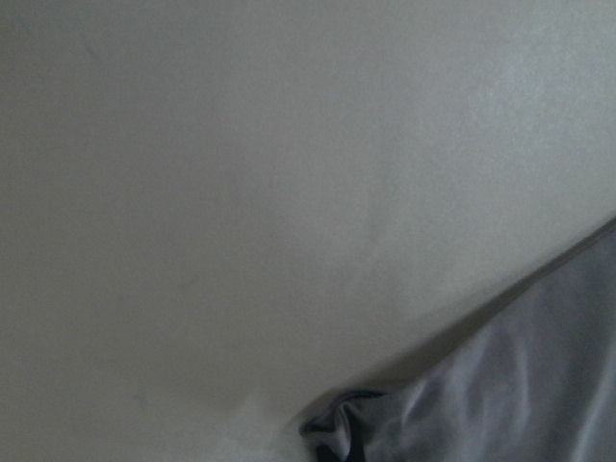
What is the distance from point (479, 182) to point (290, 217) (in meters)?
0.076

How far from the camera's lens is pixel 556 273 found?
18.2cm

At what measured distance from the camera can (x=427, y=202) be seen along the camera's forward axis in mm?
170

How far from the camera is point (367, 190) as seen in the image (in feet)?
0.539

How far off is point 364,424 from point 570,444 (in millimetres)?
90

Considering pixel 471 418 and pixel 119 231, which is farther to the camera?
pixel 471 418

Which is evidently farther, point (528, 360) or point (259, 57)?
point (528, 360)

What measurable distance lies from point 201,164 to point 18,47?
0.066m

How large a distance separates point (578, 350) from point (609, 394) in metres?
0.023

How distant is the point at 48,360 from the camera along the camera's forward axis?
14.2cm

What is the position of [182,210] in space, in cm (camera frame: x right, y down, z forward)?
(-4.2, -0.8, 15.0)

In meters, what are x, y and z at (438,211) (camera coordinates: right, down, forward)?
(0.049, -0.009, 0.171)

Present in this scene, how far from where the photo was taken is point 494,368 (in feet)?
0.577

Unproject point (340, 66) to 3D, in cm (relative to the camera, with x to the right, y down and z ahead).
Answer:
(1.1, -6.0, 16.2)

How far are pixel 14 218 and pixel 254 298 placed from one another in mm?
80

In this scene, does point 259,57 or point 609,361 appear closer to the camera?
point 259,57

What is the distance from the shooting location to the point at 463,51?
173mm

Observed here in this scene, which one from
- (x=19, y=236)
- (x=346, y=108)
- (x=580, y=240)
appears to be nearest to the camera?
(x=19, y=236)

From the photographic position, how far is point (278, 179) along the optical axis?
0.157 meters

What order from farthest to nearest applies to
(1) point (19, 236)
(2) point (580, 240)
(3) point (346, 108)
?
(2) point (580, 240) > (3) point (346, 108) > (1) point (19, 236)

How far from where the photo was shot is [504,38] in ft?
0.580

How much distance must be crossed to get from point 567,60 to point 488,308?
0.350 ft

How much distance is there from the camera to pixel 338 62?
0.161 m
